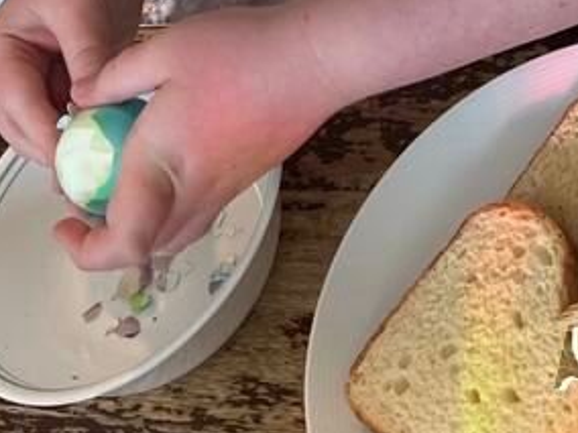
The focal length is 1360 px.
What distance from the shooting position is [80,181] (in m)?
0.59

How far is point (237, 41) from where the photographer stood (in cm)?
53

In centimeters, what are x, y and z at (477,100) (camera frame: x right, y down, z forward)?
(9, -5, 63)

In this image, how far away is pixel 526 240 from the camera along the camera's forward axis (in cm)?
57

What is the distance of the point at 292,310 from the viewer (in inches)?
24.9

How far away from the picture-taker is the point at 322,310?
1.98 feet

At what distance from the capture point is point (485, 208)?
0.59 m

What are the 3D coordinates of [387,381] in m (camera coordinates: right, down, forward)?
(0.04, 0.07, 0.57)

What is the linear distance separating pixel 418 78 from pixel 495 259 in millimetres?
85

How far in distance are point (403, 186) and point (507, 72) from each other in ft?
0.24

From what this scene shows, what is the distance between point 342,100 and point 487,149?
0.36 feet

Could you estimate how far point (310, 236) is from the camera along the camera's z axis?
65 centimetres

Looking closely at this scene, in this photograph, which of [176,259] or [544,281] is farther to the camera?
[176,259]

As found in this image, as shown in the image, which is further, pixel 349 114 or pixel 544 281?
pixel 349 114

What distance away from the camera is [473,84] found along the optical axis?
66 centimetres

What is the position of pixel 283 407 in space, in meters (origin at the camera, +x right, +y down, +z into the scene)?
(0.00, 0.08, 0.60)

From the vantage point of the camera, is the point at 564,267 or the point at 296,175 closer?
the point at 564,267

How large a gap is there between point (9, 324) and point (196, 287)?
0.10 meters

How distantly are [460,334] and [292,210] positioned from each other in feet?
0.40

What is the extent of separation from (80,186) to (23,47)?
98mm

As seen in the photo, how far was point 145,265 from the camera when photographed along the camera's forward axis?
0.65m
